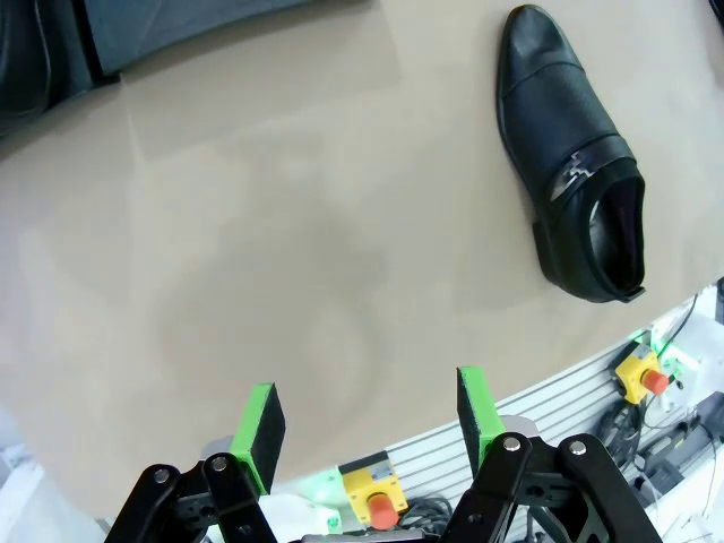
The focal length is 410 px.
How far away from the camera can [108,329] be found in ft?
0.990

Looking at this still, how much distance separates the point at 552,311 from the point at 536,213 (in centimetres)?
12.3

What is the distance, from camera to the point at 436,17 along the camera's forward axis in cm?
30.0

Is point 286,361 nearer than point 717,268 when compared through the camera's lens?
Yes

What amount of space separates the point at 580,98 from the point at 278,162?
24.9 centimetres

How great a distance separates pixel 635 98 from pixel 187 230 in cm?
48.6

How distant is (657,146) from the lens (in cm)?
39.2

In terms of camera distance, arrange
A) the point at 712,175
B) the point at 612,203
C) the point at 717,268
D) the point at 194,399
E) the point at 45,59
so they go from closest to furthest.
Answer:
the point at 45,59 → the point at 612,203 → the point at 194,399 → the point at 712,175 → the point at 717,268

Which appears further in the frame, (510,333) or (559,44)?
(510,333)

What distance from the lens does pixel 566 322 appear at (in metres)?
0.416

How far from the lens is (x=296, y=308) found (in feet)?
1.109

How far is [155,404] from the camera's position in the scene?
1.077ft

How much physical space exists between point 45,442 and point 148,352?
0.585 ft

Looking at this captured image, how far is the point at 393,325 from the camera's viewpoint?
1.192ft

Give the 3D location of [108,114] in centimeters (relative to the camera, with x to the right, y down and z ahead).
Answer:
(-20.0, -12.8, 26.0)

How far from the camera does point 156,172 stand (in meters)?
0.283

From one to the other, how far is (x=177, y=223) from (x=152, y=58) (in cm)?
13.5

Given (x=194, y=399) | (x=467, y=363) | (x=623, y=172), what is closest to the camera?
(x=623, y=172)

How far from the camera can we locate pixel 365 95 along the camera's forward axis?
0.306 m

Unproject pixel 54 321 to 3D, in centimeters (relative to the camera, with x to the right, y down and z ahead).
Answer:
(-27.0, 3.8, 28.7)

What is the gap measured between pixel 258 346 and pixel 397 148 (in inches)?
7.95

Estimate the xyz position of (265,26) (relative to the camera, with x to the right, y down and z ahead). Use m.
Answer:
(-0.077, -0.197, 0.272)

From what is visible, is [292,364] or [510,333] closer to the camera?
[292,364]
